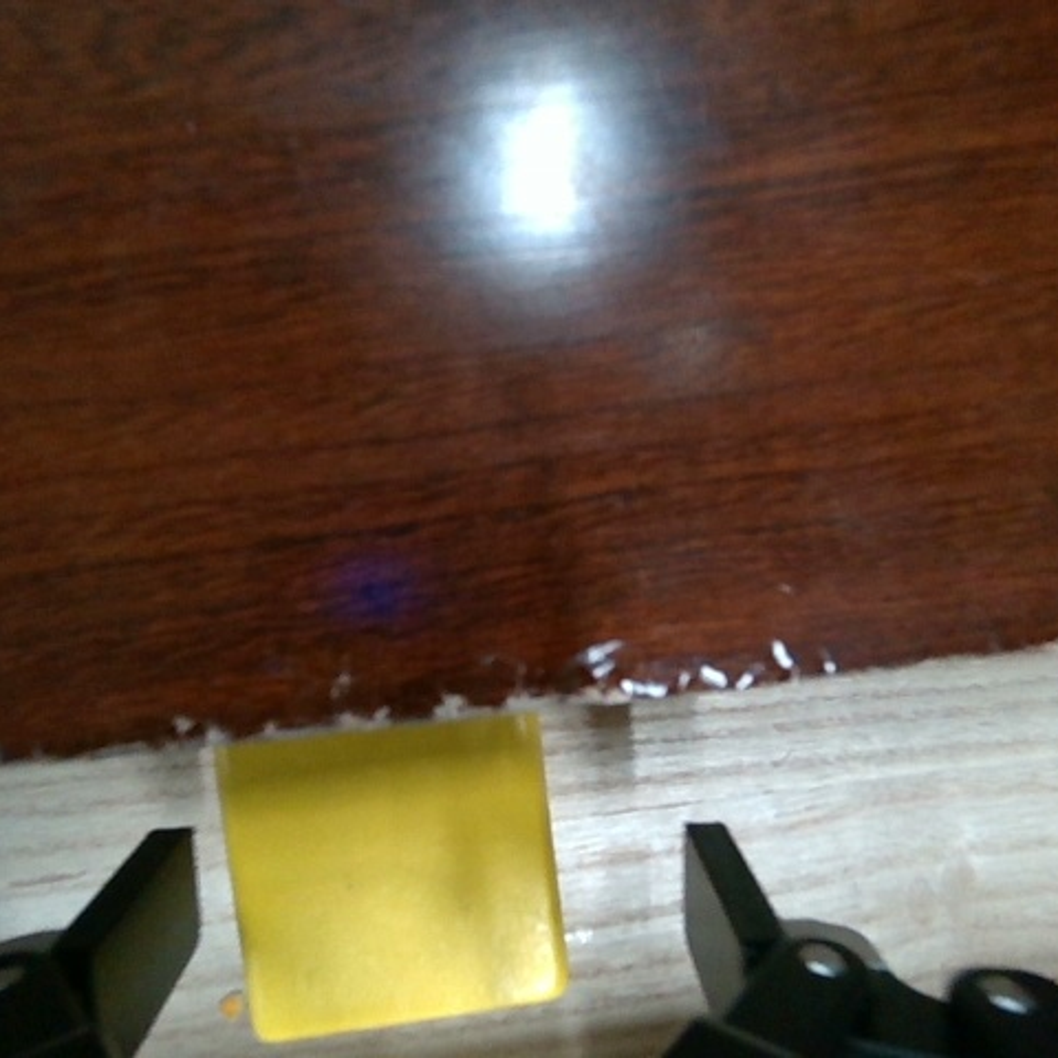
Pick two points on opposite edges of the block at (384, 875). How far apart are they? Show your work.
Physical size ≈ 4.9 cm
Endpoints: (234, 896), (553, 853)
Apparent size = √((553 - 234)² + (896 - 853)²) = 322 px
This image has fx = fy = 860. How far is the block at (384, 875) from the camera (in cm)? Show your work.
Distance = focal length · physical size / apparent size = 860 · 4.9 / 322 = 13.1 cm
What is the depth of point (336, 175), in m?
0.090
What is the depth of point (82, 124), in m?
0.088
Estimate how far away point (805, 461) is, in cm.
9.3
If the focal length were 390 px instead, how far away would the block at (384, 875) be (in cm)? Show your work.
Distance = focal length · physical size / apparent size = 390 · 4.9 / 322 = 5.9 cm
